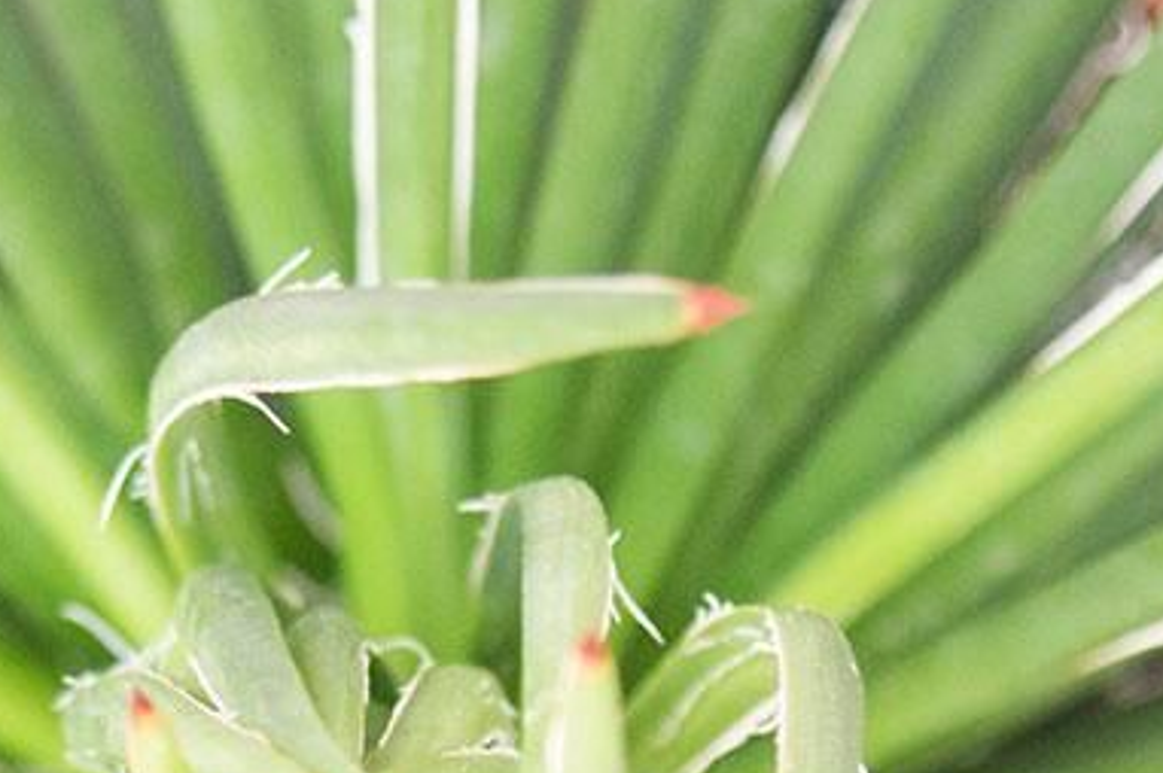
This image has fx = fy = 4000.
camera to the curled young leaf at (415, 336) distance pls
Use centimeters. No need to be exact. Number only. 29
How distant is the curled young leaf at (415, 336) from pixel (13, 208)? Use centimeters. No need to be exact. Number only. 12
Which has more distance from the camera: pixel (13, 208) or pixel (446, 336)? pixel (13, 208)
Looking at this photo, what's the depth of pixel (680, 427)? Use centimeters. No need to be exact. Number only. 40
